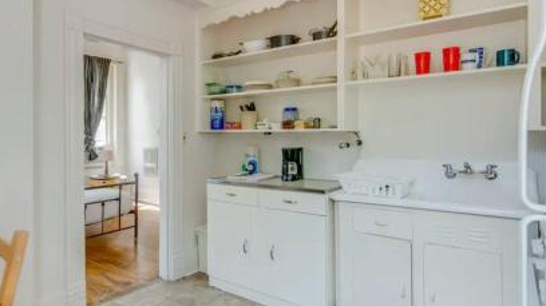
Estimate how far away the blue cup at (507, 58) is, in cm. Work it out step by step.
Edge pixels: (495, 57), (520, 57)
Real size ≈ 13.6 cm
Apparent size = 520 − 495 = 25 px
Focal length ≈ 340 px
Distance from the camera = focal length × real size / apparent size = 340 × 13.6 / 25 = 185.0 cm
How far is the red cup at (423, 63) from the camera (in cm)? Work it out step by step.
Edge pixels: (422, 51), (422, 74)
Real size ≈ 15.0 cm
Apparent size = 74 − 51 = 23 px
Distance from the camera = focal length × real size / apparent size = 340 × 15.0 / 23 = 221.7 cm
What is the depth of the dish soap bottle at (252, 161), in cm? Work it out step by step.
Edge pixels: (251, 145), (252, 174)
Real size ≈ 26.2 cm
Apparent size = √((252 − 251)² + (174 − 145)²) = 29 px
Distance from the camera = focal length × real size / apparent size = 340 × 26.2 / 29 = 307.2 cm
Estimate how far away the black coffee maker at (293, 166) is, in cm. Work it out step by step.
Edge pixels: (292, 147), (292, 181)
Real size ≈ 27.6 cm
Apparent size = 181 − 147 = 34 px
Distance from the camera = focal length × real size / apparent size = 340 × 27.6 / 34 = 276.0 cm
